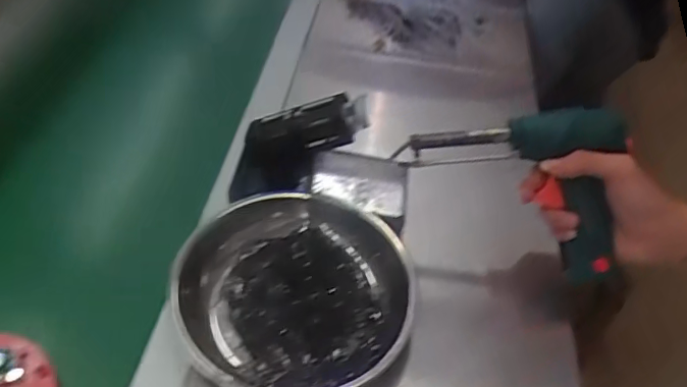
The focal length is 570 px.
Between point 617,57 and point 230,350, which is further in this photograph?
point 617,57

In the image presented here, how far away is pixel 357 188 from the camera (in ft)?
1.831

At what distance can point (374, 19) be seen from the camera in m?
0.851

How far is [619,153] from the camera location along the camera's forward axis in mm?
449

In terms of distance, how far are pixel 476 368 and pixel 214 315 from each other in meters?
0.269

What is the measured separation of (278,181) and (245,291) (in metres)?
0.117

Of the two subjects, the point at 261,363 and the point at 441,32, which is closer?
the point at 261,363

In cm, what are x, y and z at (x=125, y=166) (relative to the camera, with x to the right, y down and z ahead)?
(-21.5, -2.7, 56.1)

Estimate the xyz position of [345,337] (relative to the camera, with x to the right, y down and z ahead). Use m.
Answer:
(0.001, 0.114, 0.449)

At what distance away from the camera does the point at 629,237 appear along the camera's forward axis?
0.453 metres

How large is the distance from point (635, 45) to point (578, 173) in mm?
758

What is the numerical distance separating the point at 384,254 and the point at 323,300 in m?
0.064

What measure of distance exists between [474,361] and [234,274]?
0.254 m

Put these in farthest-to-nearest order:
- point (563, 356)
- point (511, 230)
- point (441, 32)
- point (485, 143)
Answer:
1. point (441, 32)
2. point (511, 230)
3. point (563, 356)
4. point (485, 143)

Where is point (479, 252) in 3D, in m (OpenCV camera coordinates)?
(0.149, 0.064, 0.621)

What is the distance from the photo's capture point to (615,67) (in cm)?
107.3

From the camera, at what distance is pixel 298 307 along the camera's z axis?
460mm

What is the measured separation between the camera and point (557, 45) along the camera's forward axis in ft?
2.857

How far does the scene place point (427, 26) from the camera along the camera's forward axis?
2.576 ft

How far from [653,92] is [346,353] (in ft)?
3.152

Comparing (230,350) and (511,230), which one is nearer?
(230,350)

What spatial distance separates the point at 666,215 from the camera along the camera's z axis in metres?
0.436

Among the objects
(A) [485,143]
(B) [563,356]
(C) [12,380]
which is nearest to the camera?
(C) [12,380]
